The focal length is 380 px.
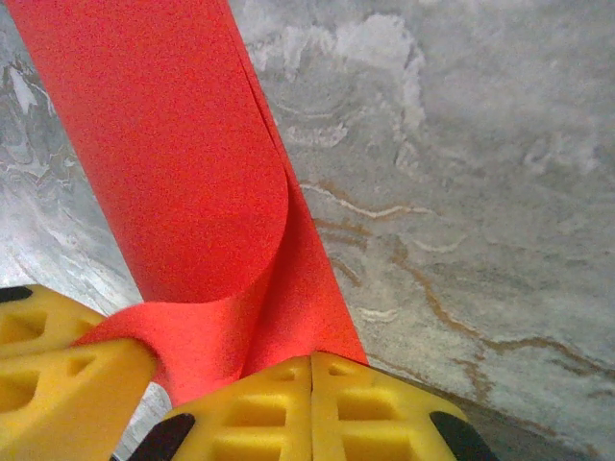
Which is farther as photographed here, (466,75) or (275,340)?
(275,340)

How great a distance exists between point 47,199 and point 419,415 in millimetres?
205

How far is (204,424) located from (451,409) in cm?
4.2

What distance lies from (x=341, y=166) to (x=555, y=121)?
3.3cm

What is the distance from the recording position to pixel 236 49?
0.235ft

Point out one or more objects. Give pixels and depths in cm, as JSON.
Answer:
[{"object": "paper", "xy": [184, 163], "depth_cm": 9.7}]

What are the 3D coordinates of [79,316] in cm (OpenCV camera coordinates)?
(-6.4, 2.4, 10.4)

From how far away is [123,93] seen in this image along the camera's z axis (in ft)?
0.338

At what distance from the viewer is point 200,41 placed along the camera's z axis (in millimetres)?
77

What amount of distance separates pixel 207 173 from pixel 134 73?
3.4cm

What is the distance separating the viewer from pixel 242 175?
3.29 inches

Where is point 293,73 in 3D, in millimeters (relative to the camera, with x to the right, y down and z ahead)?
(-3, -28, 66)

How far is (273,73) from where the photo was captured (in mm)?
69

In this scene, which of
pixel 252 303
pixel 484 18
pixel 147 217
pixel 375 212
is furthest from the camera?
pixel 147 217

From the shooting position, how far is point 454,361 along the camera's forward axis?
0.220 feet

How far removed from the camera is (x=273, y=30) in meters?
0.065

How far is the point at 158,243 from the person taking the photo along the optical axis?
4.89 inches

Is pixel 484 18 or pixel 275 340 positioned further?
pixel 275 340
